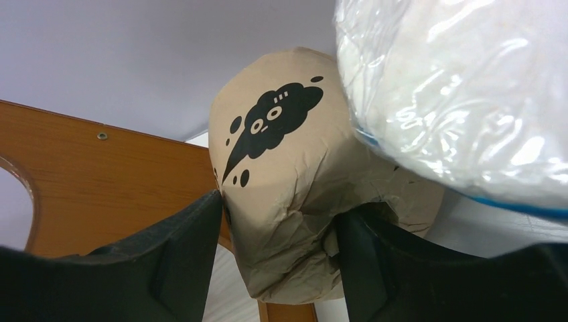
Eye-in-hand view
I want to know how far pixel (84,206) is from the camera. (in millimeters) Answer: 167 millimeters
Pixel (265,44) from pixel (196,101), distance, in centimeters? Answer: 16.9 centimeters
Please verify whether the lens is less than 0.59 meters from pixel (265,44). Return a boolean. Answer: True
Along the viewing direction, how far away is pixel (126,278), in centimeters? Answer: 5.6 centimeters
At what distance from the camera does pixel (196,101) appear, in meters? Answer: 0.384 meters
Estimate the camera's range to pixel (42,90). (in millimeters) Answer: 376 millimeters
